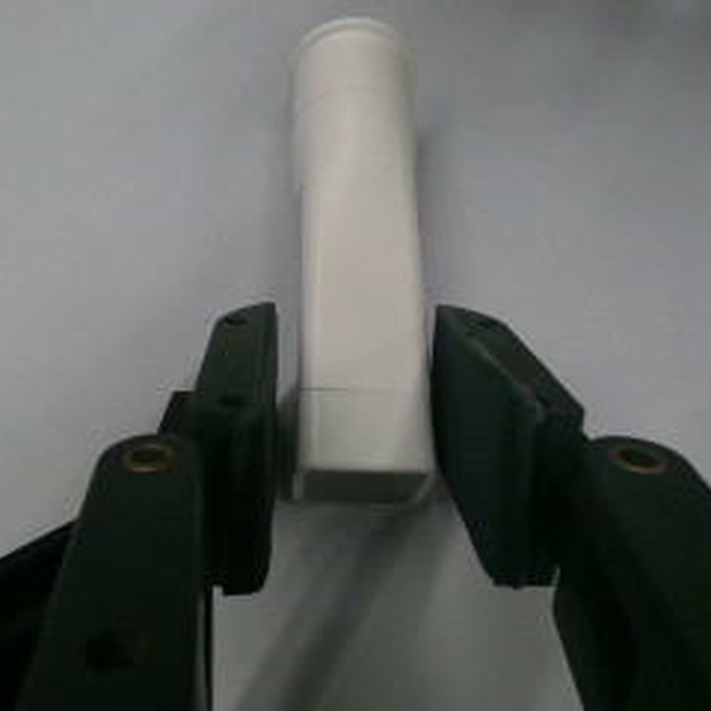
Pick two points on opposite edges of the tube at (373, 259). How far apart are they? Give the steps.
Physical span ≈ 1.8 cm
Opposite edges: (303, 259), (419, 259)
Span in pixels = 419 − 303 = 116 px
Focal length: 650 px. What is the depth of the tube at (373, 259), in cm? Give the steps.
Distance from the camera = focal length × physical span / span in pixels = 650 × 1.8 / 116 = 10.1 cm
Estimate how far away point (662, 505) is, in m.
0.063
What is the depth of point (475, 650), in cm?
9.6
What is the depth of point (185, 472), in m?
0.067
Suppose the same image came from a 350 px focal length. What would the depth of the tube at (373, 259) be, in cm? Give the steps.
Distance from the camera = focal length × physical span / span in pixels = 350 × 1.8 / 116 = 5.4 cm
